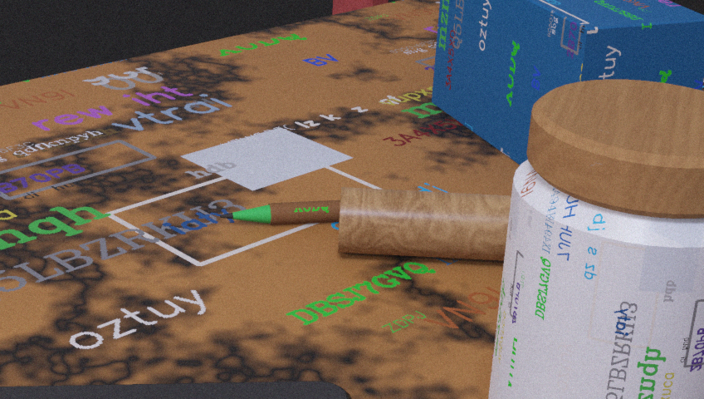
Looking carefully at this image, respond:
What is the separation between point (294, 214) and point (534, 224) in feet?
0.676

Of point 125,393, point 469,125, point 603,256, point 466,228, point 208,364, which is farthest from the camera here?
point 469,125

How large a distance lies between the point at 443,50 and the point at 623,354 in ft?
1.139

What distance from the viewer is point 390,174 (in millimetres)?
549

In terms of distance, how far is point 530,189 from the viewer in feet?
0.983

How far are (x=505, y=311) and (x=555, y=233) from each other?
3.4 cm

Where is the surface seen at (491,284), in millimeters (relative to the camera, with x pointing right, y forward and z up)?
(51, 457, -31)

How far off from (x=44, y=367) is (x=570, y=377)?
174 mm

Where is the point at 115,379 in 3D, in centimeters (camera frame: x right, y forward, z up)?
(-7.3, 38.5, -5.5)

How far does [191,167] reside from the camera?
1.784ft

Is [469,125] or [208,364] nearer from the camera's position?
[208,364]

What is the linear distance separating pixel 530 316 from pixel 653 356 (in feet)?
0.100

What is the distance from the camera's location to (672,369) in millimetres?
292

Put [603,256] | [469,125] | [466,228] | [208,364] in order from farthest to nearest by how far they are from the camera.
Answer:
[469,125]
[466,228]
[208,364]
[603,256]

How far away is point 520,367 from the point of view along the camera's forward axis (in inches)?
12.18

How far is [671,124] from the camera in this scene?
0.964 feet

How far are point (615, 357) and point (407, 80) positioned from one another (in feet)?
1.295

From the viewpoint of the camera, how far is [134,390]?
0.365 meters

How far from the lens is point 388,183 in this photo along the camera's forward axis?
540 mm

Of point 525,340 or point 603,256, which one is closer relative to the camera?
point 603,256

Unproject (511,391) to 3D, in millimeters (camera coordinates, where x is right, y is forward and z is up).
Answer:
(40, 315, -48)

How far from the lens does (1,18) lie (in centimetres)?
333.2
